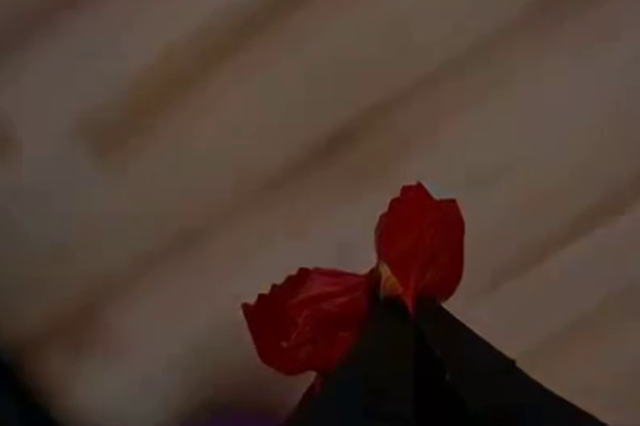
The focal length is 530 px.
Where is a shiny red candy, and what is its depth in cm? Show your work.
Position in the image: (401, 255)
Edges: (262, 362), (461, 217)
Span in the image = sqrt((461 - 262)**2 + (362 - 217)**2) = 246 px
Real span ~ 5.3 cm
Depth = focal length * real span / span in the image = 530 * 5.3 / 246 = 11.4 cm
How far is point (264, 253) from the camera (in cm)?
33.4
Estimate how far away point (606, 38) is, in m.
0.314
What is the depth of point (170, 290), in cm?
33.7
